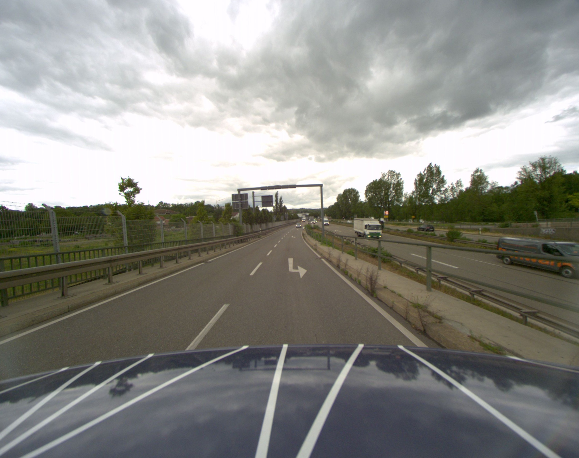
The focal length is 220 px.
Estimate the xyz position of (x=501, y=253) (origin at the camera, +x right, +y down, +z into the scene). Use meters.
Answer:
(15.81, 1.84, 17.07)

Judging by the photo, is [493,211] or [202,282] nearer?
[202,282]

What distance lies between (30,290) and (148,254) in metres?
5.19

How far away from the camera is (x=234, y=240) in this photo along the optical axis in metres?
20.7

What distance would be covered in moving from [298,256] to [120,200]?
32.1 feet

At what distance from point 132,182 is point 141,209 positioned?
1.41 metres

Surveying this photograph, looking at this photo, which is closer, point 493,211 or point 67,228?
point 67,228

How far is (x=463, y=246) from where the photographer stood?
81.5 ft

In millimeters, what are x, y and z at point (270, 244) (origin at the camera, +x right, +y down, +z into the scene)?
(-2093, 1660, 23462)

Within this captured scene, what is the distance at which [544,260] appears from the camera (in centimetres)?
1442

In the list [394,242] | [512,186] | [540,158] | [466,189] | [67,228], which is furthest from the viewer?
[466,189]

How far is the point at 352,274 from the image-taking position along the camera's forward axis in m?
7.38

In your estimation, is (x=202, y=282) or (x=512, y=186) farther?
(x=512, y=186)

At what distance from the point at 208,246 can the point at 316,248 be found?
7.36m

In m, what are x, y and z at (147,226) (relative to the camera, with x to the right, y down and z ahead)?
(-7.08, -0.14, 10.99)

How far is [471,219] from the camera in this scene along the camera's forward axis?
204 feet

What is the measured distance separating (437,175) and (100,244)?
86174 mm

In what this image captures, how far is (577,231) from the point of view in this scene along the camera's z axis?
27.1 meters

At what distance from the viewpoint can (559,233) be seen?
2886 cm

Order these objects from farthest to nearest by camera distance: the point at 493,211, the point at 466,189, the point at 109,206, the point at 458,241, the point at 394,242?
the point at 466,189, the point at 493,211, the point at 394,242, the point at 458,241, the point at 109,206

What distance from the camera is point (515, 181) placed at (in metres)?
49.2

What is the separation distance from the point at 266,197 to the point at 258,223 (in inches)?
295

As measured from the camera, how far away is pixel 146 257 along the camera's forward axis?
26.0 feet
